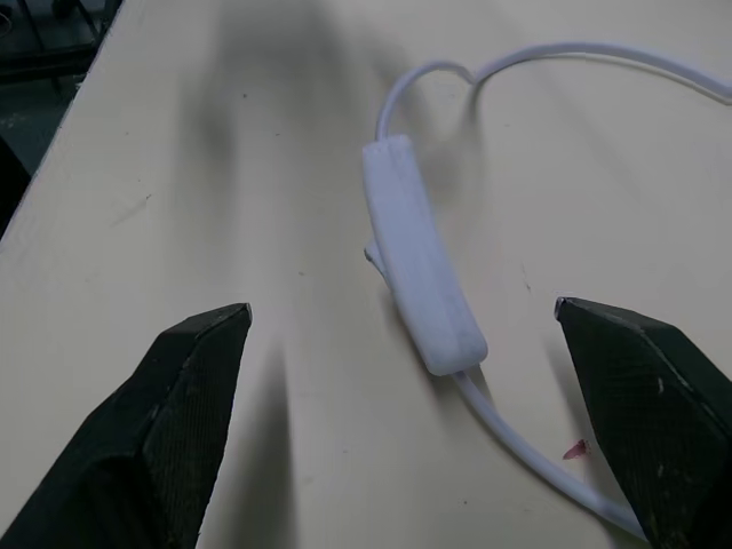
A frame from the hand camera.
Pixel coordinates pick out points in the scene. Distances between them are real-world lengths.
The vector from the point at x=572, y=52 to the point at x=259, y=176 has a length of seventeen centimetres.
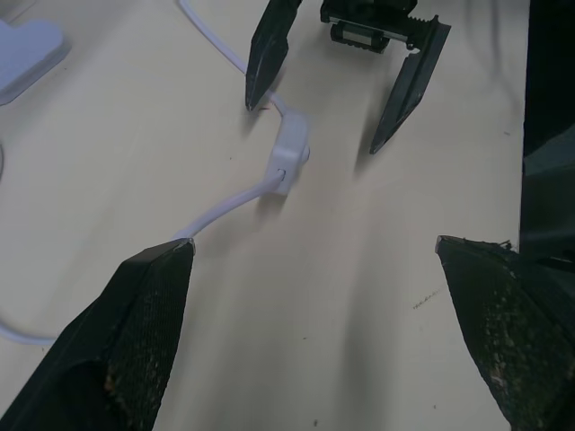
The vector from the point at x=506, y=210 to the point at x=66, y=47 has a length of thirty-two centimetres.
